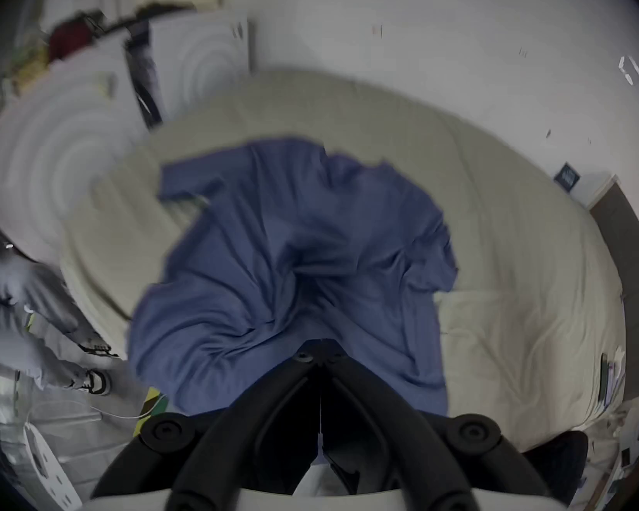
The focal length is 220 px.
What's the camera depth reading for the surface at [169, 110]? 43.0 centimeters
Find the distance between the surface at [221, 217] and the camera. 27.0 centimeters
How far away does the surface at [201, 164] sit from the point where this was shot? 30.3 centimeters
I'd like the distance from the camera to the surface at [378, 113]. 52.3 centimeters
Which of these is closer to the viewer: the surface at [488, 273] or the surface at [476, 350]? the surface at [476, 350]
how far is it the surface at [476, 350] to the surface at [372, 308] 18.6 centimeters
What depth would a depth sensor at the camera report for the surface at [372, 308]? 25.8 centimeters
